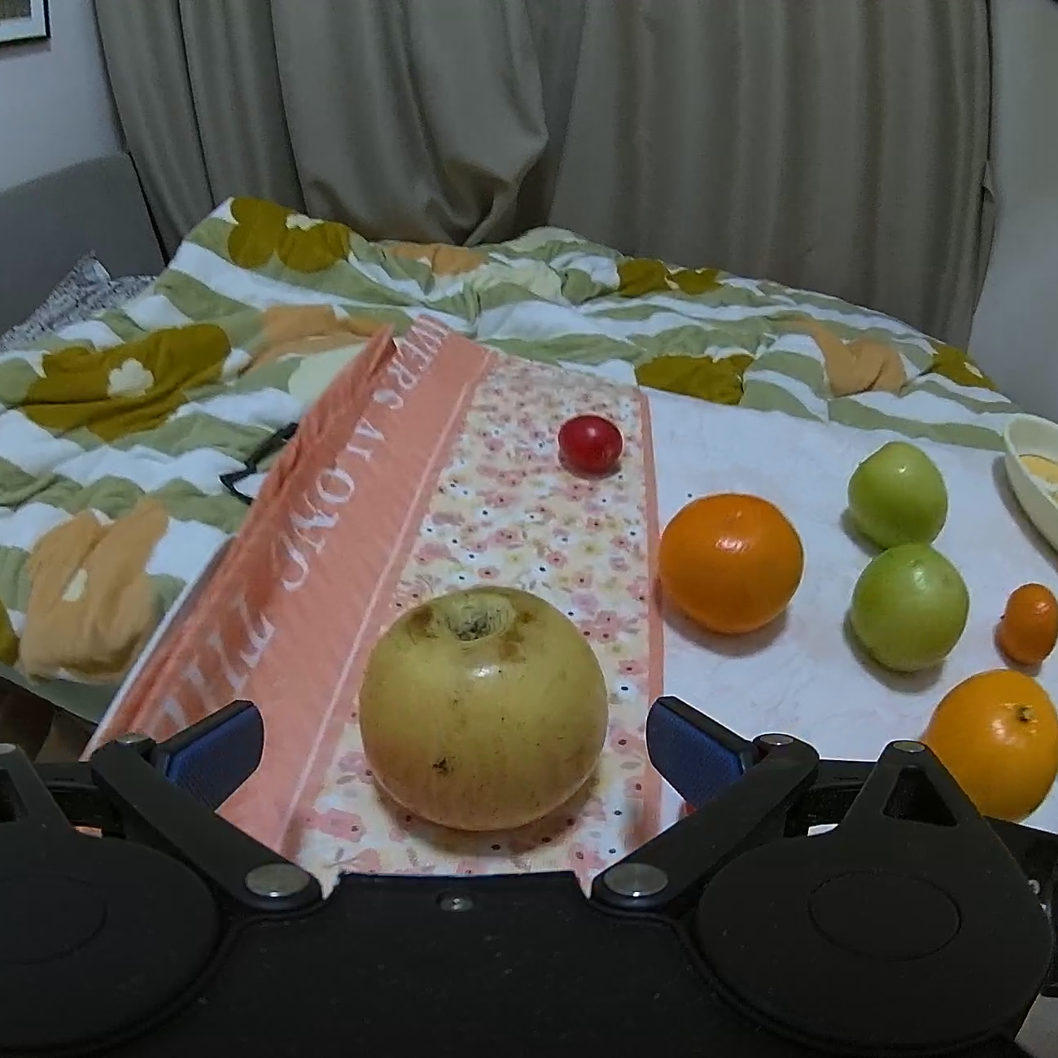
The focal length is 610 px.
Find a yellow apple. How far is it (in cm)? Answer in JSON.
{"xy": [483, 706], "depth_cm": 14.5}
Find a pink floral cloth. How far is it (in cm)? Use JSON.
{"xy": [538, 505], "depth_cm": 28.9}
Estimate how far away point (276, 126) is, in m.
1.106
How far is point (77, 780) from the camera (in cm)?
8.4
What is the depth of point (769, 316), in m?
0.907
